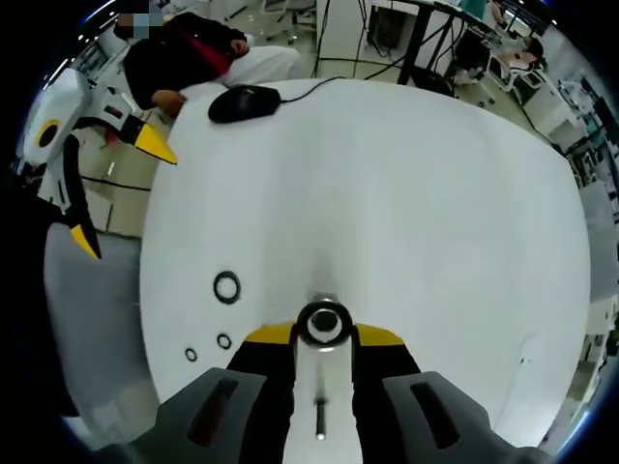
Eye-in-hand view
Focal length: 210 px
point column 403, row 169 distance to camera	0.220 meters.
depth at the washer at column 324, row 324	0.129 meters.
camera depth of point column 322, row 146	0.229 meters.
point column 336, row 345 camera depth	0.126 meters.
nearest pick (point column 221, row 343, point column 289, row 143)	Point column 221, row 343.
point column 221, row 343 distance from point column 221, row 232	0.124 meters.
